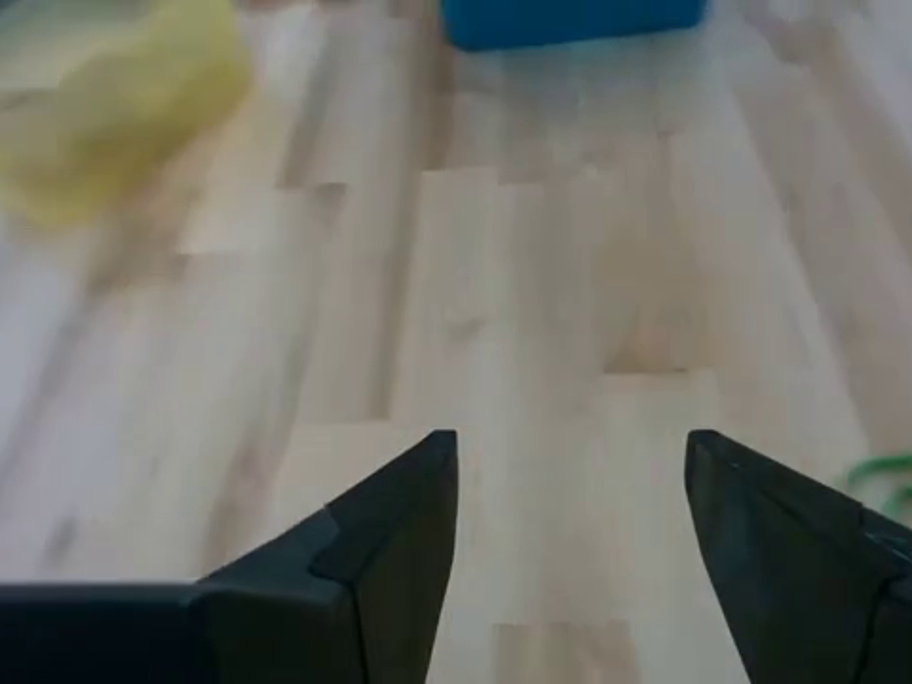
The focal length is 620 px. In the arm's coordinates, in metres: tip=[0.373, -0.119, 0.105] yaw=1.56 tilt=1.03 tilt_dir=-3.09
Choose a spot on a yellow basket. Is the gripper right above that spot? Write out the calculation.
Yellow basket: pixel (67, 145)
Going straight down, the gripper lands at: (589, 623)
Offset right in the picture ≈ -0.274 m
Offset up in the picture ≈ 0.252 m
Picture right, in the arm's axes = (cos(yaw), sin(yaw)) = (cos(1.56), sin(1.56)) = (0.011, 1.000)
Picture up, in the arm's axes = (-sin(yaw), cos(yaw)) = (-1.000, 0.011)
Move = offset right × picture right + offset up × picture up = -0.274 × (0.011, 1.000) + 0.252 × (-1.000, 0.011) = (-0.255, -0.271) m
Target = tip + move = (0.373, -0.119) + (-0.255, -0.271) = (0.118, -0.390) m
Distance to move = √((-0.255)² + (-0.271)²) = 0.372 m
Lined up (within 0.02 m)? 0.372 ≥ 0.02, so no
